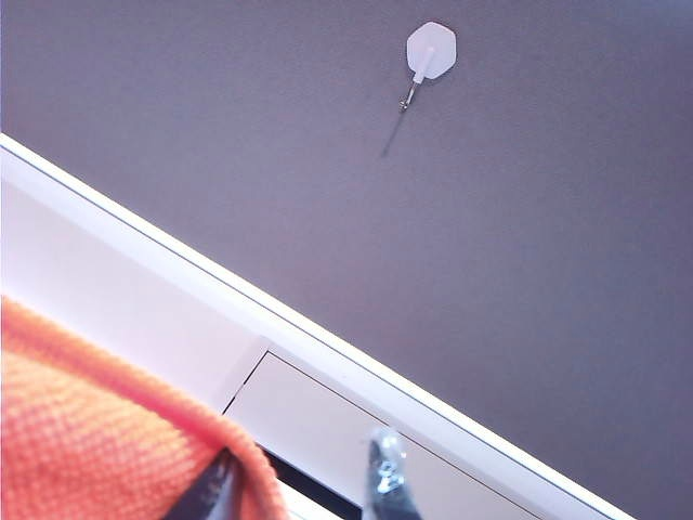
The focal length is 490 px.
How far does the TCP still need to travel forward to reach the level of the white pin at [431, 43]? 26.1 cm
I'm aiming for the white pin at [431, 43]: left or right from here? right
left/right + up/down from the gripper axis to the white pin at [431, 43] 5.1 cm right and 3.6 cm up
